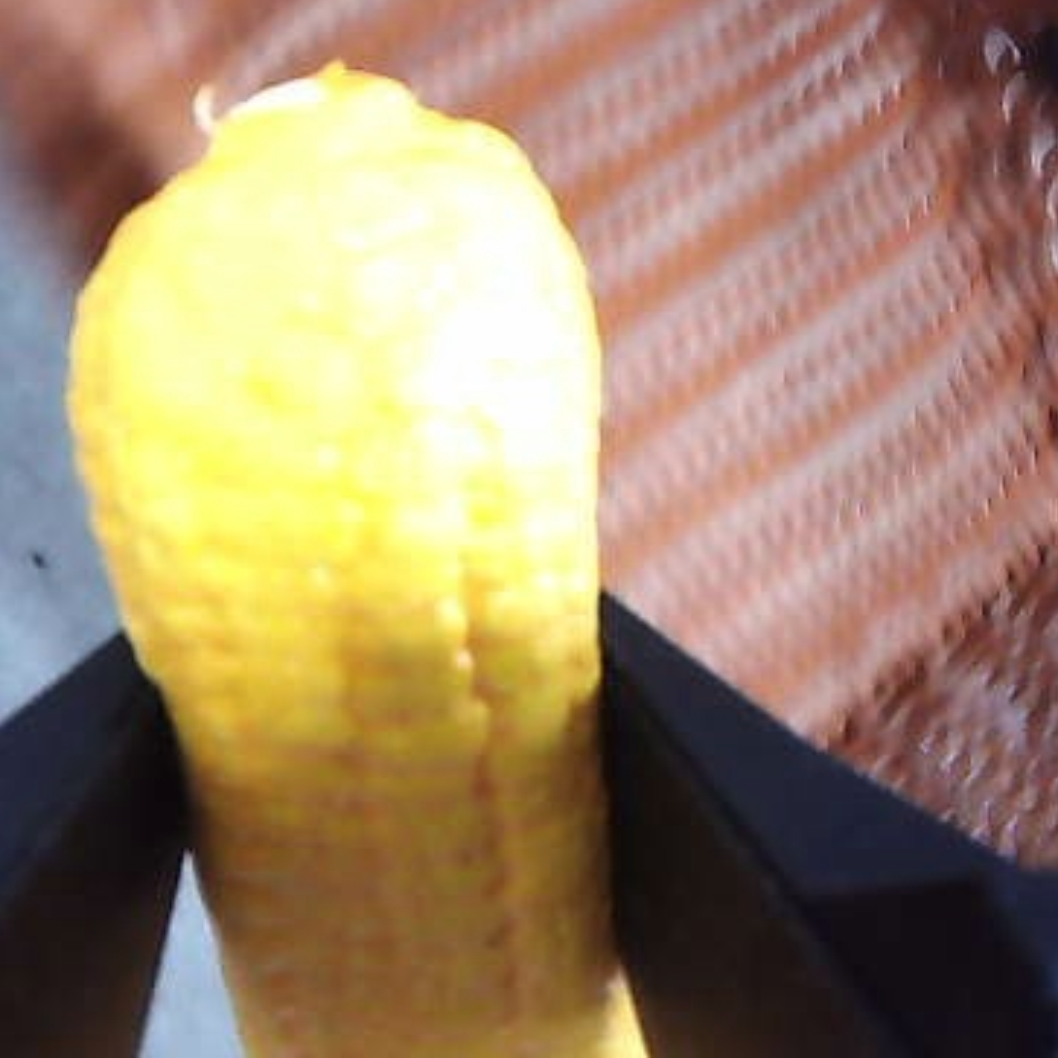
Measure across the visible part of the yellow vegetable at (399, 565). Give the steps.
Real span ≈ 3.8 cm
Edge pixels: (116, 583), (596, 554)
Span in pixels = √((596 - 116)² + (583 - 554)²) = 481 px
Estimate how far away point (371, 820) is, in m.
0.104
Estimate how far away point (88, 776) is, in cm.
9.5
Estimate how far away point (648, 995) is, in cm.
11.1
